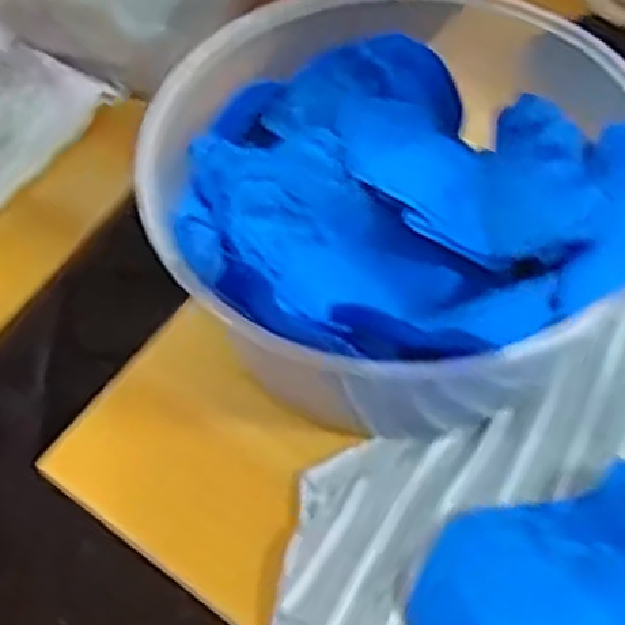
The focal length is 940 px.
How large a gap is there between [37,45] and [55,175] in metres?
0.11

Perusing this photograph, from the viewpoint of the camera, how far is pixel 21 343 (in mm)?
978

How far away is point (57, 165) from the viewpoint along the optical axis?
60.8 centimetres

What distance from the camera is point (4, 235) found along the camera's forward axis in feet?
1.94

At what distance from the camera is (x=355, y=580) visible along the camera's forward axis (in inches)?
15.69

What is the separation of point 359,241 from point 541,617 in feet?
0.59

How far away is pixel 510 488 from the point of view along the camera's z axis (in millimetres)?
427

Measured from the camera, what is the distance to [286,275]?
16.57 inches

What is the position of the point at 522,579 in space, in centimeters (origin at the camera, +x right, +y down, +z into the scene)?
(8.4, 10.6, 39.7)

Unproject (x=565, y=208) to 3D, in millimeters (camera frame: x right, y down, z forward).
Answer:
(119, -50, 446)

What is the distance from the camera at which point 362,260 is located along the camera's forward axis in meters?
0.45

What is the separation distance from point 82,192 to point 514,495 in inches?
13.90

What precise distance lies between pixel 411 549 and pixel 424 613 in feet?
0.09

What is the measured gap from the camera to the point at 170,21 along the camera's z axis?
0.58 m

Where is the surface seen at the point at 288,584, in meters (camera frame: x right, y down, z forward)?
(-0.010, 0.109, 0.393)

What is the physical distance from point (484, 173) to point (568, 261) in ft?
0.24

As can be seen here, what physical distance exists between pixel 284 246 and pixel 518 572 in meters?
0.17

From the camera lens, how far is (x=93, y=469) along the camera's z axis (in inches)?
17.50
